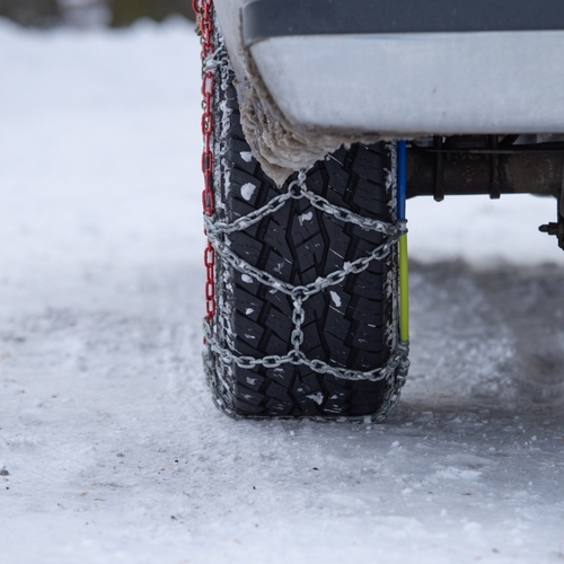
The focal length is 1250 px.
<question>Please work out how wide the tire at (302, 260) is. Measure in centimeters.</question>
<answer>About 23.6 centimeters, judging by the image.</answer>
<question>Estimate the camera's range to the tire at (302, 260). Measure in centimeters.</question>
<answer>The tire at (302, 260) sits about 162.0 centimeters away.</answer>
